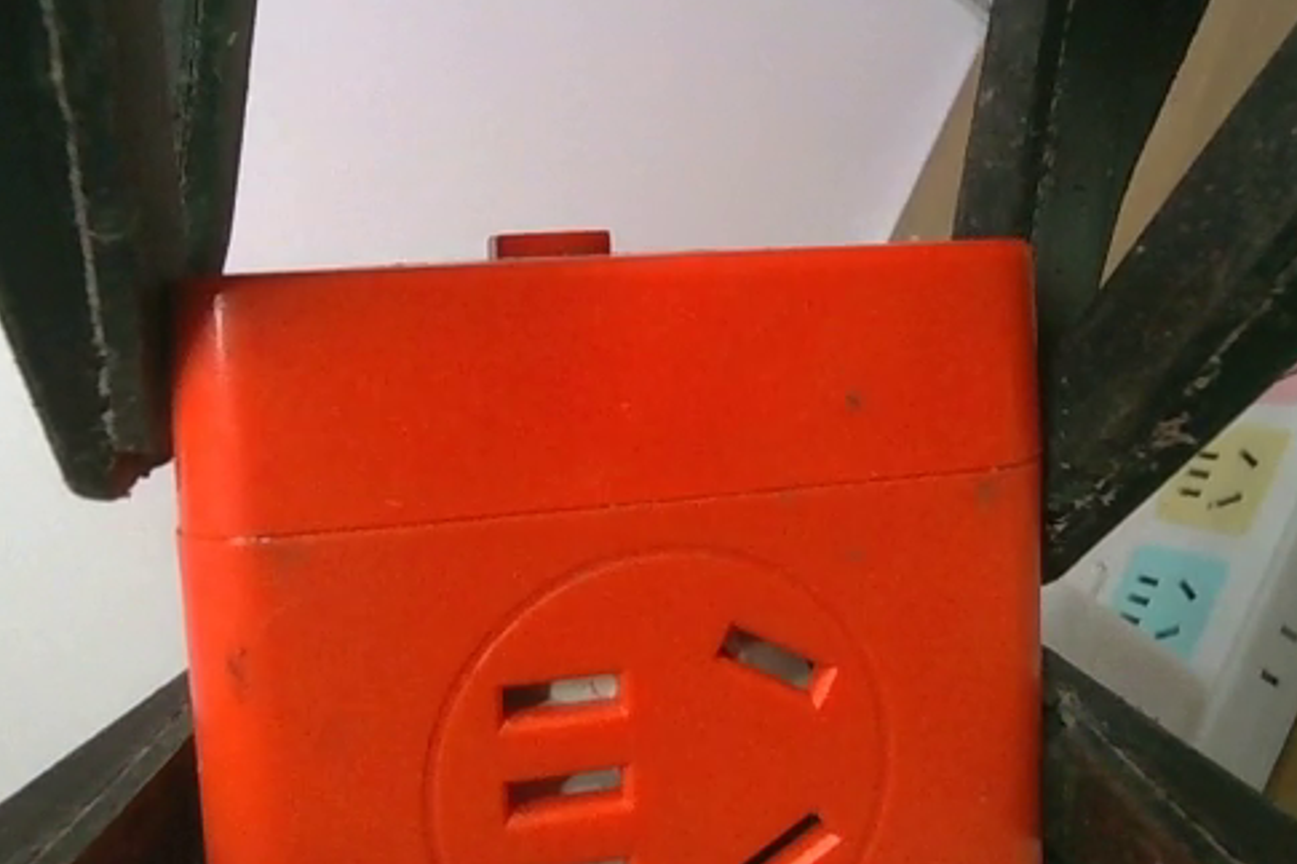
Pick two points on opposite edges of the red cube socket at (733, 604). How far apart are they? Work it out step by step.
True size: about 5.5 cm
Edges: (188, 604), (1036, 604)
Size in the image = 1036 - 188 = 848 px
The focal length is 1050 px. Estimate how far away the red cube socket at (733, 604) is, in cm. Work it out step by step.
Depth = focal length * true size / size in the image = 1050 * 5.5 / 848 = 6.8 cm
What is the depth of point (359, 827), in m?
0.06
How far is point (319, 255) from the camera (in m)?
0.57
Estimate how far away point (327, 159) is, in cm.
57.6
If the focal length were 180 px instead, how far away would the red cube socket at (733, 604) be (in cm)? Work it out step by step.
Depth = focal length * true size / size in the image = 180 * 5.5 / 848 = 1.2 cm
